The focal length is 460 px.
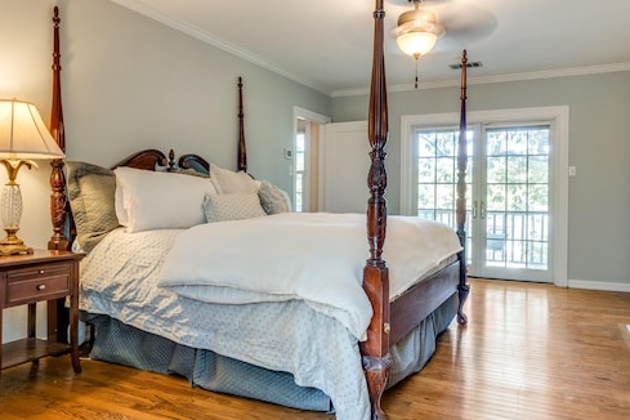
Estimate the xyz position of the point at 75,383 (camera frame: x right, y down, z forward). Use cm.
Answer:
(-129, 94, 257)

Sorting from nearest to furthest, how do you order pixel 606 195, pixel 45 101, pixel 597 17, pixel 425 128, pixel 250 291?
pixel 250 291 < pixel 45 101 < pixel 597 17 < pixel 606 195 < pixel 425 128

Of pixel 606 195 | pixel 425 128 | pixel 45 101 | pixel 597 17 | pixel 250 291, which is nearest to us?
pixel 250 291

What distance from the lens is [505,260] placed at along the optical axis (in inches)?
216

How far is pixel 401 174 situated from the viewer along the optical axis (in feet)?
19.6

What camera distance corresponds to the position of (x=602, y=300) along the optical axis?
4.39 metres

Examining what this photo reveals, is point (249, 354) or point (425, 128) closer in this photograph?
point (249, 354)

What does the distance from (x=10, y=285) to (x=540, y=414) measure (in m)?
2.62

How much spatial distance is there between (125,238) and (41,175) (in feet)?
2.30

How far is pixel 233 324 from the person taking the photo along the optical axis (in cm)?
231

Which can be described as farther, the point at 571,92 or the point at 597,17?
the point at 571,92

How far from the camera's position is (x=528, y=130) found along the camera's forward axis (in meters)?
5.33

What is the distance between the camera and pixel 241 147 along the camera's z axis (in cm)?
452

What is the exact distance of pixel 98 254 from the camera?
9.30 feet

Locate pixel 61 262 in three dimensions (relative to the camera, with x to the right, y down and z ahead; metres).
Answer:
(-1.36, 0.28, 2.56)

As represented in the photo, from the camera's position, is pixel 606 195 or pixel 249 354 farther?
pixel 606 195

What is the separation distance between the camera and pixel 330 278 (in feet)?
6.59

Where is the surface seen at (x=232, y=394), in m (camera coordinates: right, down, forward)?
(-0.42, 0.94, 2.38)

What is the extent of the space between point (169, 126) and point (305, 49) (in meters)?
1.57

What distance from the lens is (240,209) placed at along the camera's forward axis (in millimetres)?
3327

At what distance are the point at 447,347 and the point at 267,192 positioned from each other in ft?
6.10

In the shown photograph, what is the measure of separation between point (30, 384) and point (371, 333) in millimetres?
1892

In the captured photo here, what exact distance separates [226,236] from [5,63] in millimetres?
1674
